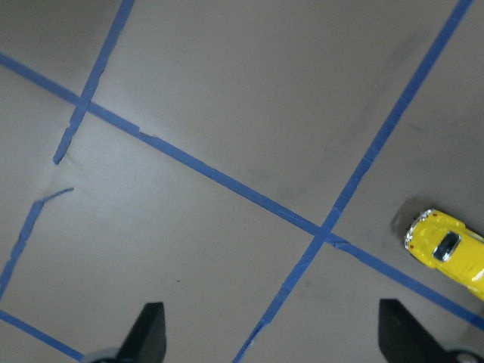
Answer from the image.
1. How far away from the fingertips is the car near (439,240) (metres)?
I'd put it at 0.199 metres.
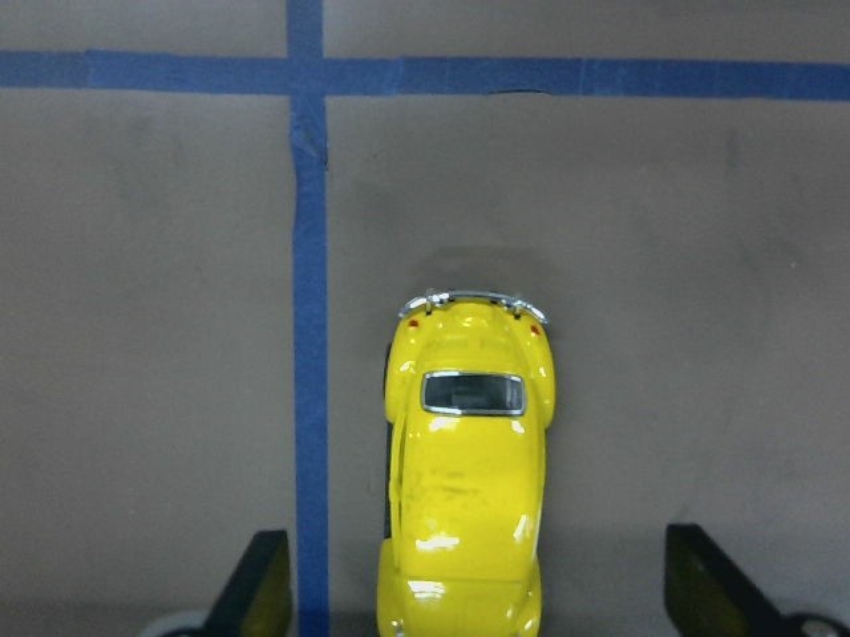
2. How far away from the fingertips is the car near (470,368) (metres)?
I'd put it at 0.046 metres.
